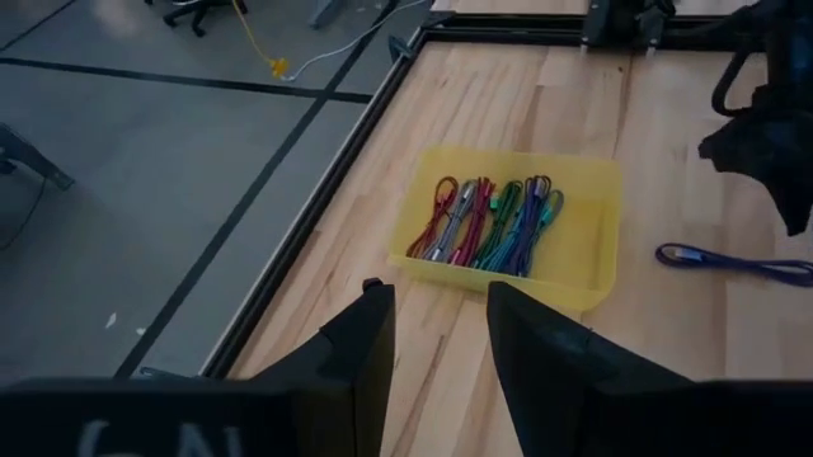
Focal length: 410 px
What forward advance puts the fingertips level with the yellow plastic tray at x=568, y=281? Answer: About 355 millimeters, forward only.
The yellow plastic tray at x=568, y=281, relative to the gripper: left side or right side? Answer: From what I can see, right.
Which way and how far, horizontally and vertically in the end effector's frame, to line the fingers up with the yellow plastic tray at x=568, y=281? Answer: The gripper should go 182 millimeters to the right and 171 millimeters down.
